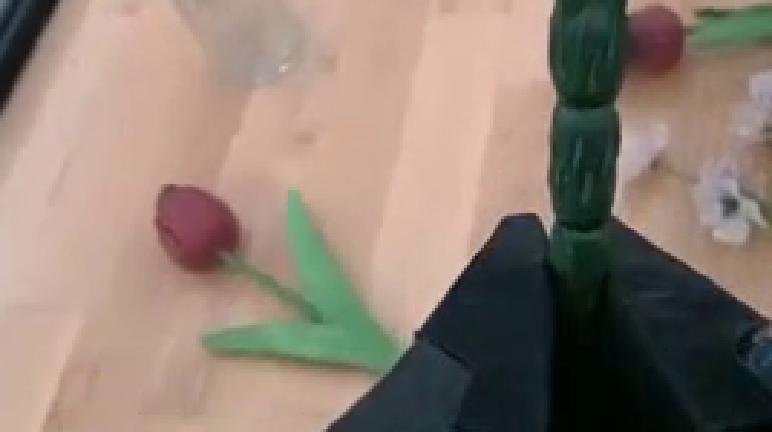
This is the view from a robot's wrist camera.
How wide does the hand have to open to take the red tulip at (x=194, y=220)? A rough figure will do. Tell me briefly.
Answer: The width across the red tulip at (x=194, y=220) works out to 0.04 m.
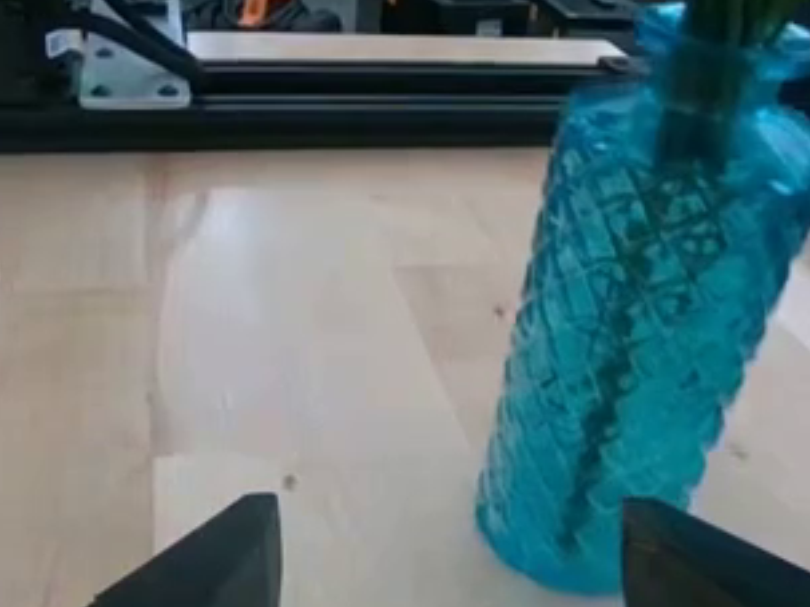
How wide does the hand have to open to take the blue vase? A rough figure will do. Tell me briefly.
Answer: The width across the blue vase works out to 0.05 m.
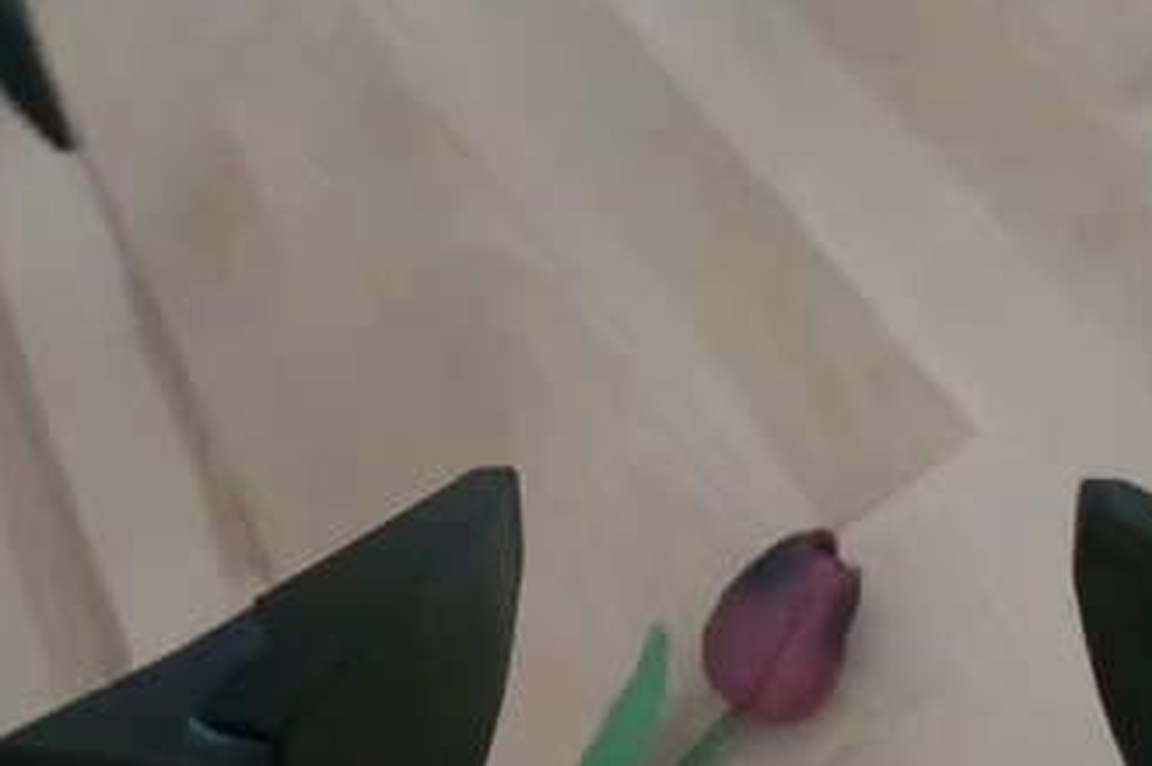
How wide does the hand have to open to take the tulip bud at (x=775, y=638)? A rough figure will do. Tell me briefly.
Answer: The width across the tulip bud at (x=775, y=638) works out to 0.04 m.
